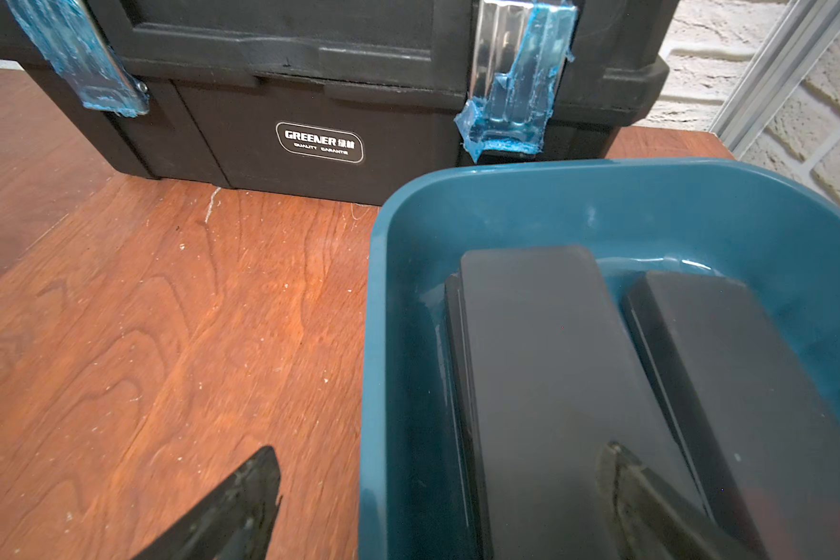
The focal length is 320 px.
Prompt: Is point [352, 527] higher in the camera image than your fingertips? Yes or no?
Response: No.

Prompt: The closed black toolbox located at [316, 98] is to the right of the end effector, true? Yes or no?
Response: No.

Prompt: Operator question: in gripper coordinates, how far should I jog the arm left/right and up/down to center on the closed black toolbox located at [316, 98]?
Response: 7.4 cm left, then 9.3 cm up.

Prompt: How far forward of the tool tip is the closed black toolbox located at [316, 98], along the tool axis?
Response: Around 14.9 cm.

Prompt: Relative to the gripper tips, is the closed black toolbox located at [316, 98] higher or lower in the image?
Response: Higher.

